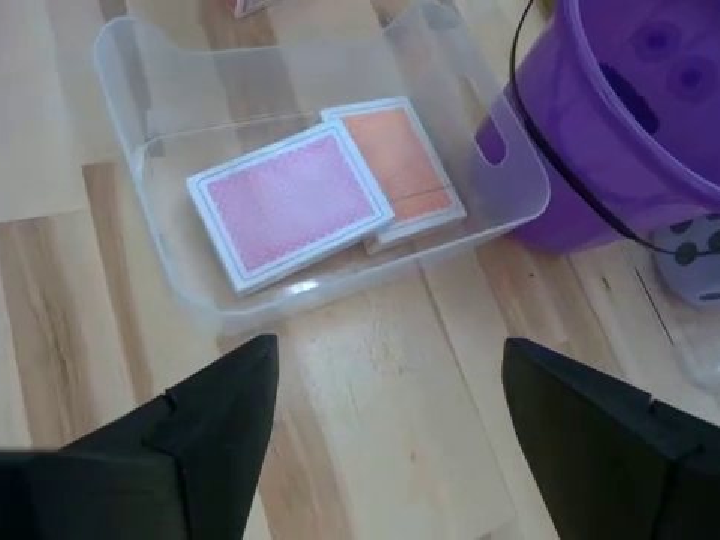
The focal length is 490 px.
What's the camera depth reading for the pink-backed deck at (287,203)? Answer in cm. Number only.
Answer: 25.4
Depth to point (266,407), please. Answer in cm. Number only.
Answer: 9.3
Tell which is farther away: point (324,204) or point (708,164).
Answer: point (708,164)
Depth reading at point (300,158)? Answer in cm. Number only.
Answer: 26.2
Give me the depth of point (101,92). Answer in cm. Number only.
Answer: 27.2
